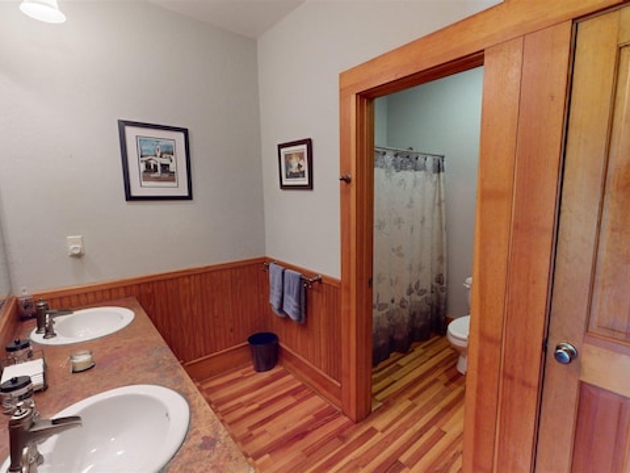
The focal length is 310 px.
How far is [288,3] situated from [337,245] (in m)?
1.54

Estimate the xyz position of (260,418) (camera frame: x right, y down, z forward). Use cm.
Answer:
(-34, 118, 209)

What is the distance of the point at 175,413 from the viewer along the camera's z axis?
3.32 feet

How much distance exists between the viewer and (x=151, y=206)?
222 cm

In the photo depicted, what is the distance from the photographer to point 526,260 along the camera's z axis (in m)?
1.01

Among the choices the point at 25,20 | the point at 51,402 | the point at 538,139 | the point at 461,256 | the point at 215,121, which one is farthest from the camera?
the point at 461,256

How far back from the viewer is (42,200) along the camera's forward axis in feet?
6.24

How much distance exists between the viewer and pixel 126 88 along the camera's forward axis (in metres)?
2.06

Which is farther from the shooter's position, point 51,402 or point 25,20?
point 25,20

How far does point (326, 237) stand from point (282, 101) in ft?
3.39

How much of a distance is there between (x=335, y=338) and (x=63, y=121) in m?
2.04

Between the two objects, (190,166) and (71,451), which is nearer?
(71,451)

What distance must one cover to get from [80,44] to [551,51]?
233 cm

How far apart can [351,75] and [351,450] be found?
6.80 feet

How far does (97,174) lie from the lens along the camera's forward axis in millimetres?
2030

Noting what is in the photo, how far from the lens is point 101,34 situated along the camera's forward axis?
197cm

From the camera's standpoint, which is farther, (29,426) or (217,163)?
(217,163)

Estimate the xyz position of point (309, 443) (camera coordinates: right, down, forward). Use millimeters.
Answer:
(-19, 1205, 1841)

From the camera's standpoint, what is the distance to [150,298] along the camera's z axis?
7.43ft

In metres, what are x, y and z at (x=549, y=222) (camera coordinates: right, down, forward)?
(0.77, -0.05, 0.95)

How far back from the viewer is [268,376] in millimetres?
2535

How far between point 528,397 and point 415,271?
1774 millimetres

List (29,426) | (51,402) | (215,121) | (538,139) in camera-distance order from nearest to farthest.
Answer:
(29,426) < (538,139) < (51,402) < (215,121)
